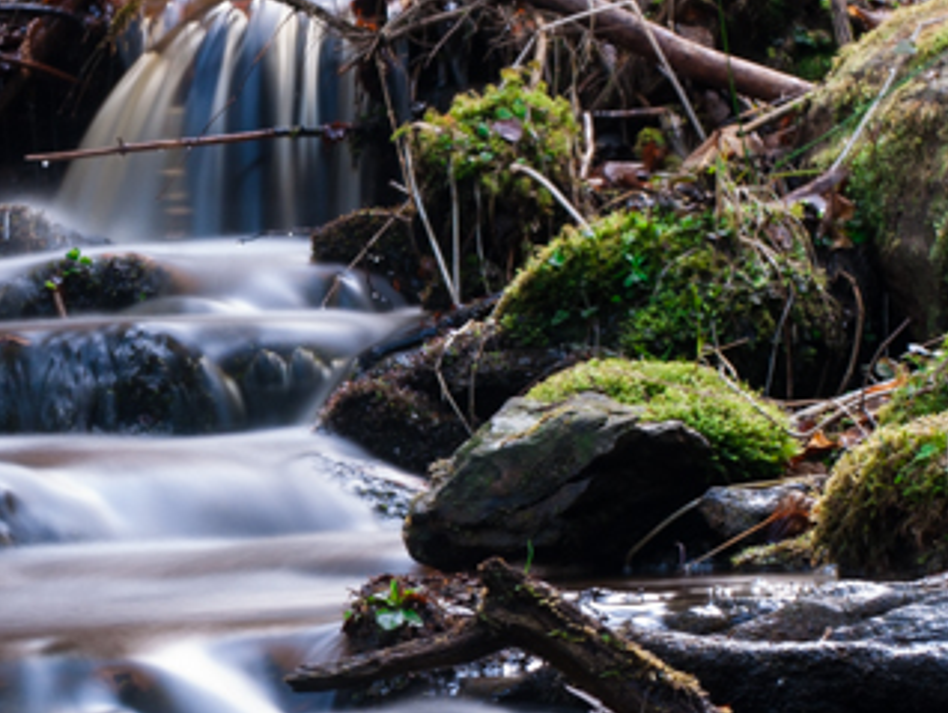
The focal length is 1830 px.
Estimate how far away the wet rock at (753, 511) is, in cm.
478.9
